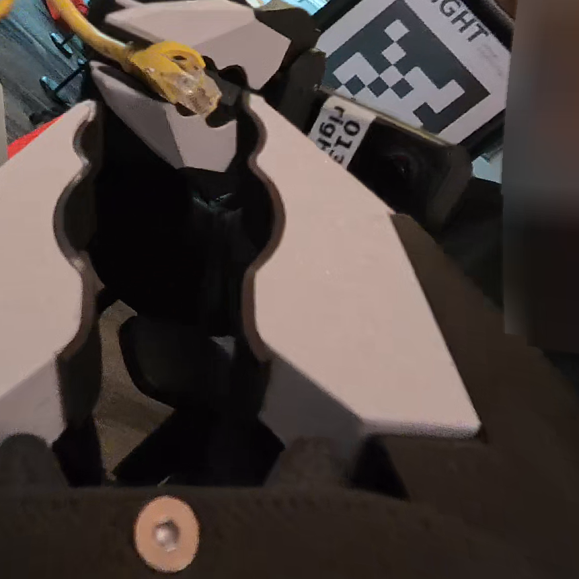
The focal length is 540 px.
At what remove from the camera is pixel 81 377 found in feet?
0.233

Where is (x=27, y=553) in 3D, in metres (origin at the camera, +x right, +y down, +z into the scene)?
(-0.023, 0.023, 0.051)

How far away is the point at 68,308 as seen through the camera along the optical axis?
0.243 feet

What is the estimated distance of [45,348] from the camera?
0.069 metres

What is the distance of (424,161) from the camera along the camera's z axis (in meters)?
0.251

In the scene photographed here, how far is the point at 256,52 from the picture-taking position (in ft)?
0.655

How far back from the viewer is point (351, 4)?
0.612m

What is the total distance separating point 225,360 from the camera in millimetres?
513

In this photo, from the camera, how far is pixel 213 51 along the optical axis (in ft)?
0.561

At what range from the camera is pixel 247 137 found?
0.110 meters
